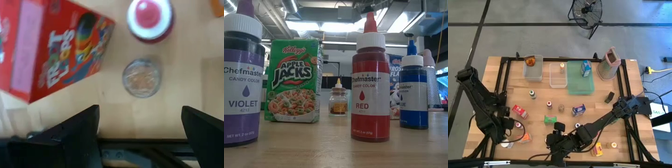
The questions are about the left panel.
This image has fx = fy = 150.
Robot, is the red-capped bottle @ (149,18) under 2.7 cm from your finger tips?
A: Yes
B: No

B

